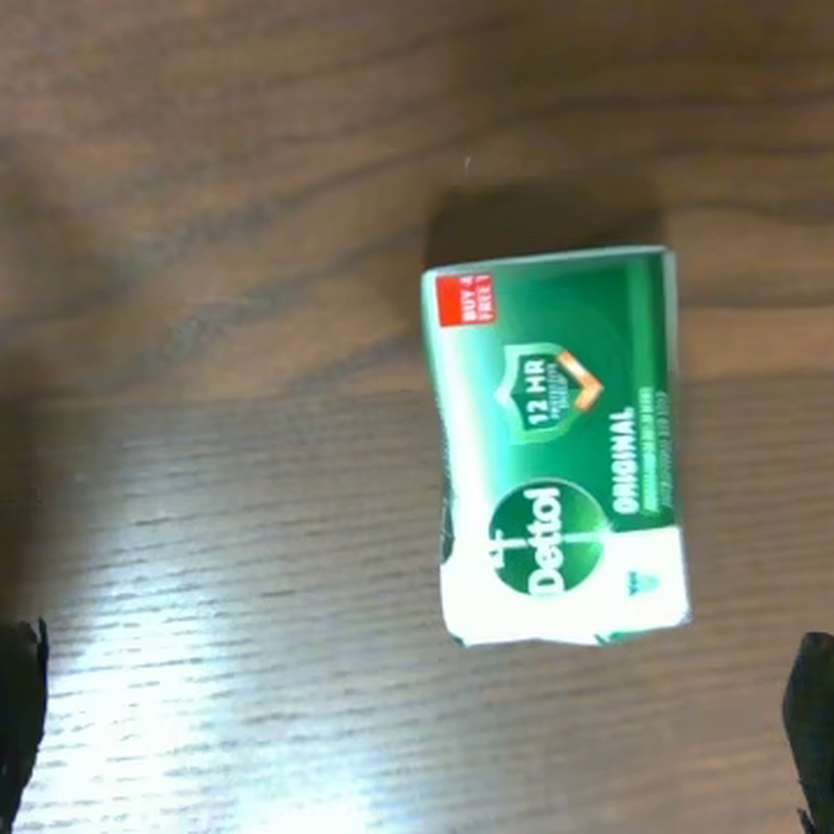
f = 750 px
Input: Estimate the green packet's real width, not how big it looks in the image.
(1) 4.9 centimetres
(2) 2.5 centimetres
Output: 1
Input: Longest visible extent of the green packet?
(1) 17.2 centimetres
(2) 8.8 centimetres
(3) 65.1 centimetres
(4) 33.4 centimetres
Output: 2
